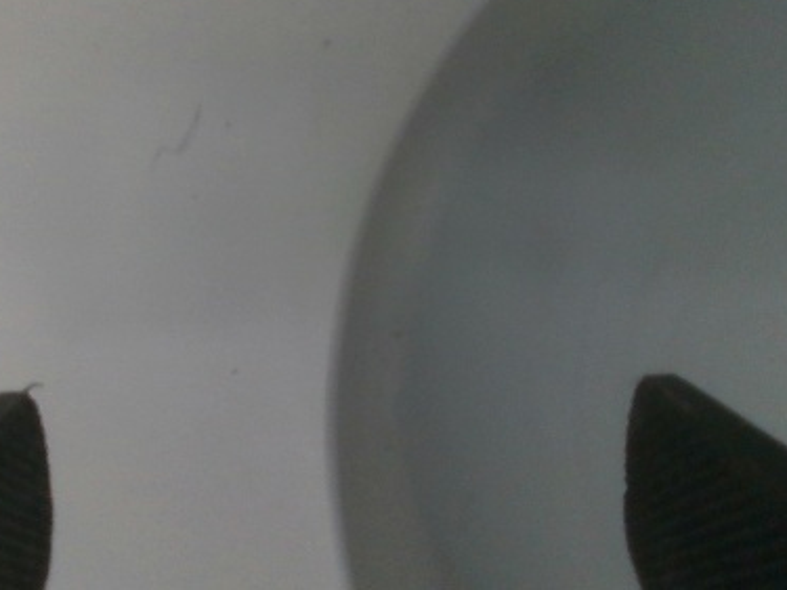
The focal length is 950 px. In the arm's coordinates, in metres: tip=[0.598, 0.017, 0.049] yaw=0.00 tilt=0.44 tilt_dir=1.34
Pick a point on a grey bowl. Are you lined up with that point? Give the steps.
Grey bowl: pixel (683, 213)
Going straight down, the gripper lands at: (315, 403)
Gap right in the picture ≈ 0.063 m
Gap up in the picture ≈ 0.028 m
Picture right, in the arm's axes = (cos(yaw), sin(yaw)) = (cos(0.00), sin(0.00)) = (1.000, 0.000)
Picture up, in the arm's axes = (-sin(yaw), cos(yaw)) = (0.000, 1.000)
Move = gap right · picture right + gap up · picture up = 0.063 · (1.000, 0.000) + 0.028 · (0.000, 1.000) = (0.063, 0.028) m
Goal = tip + move = (0.598, 0.017) + (0.063, 0.028) = (0.661, 0.045) m
Distance to move = √(0.063² + 0.028²) = 0.069 m
Lined up (within 0.02 m)? 0.069 ≥ 0.02, so no
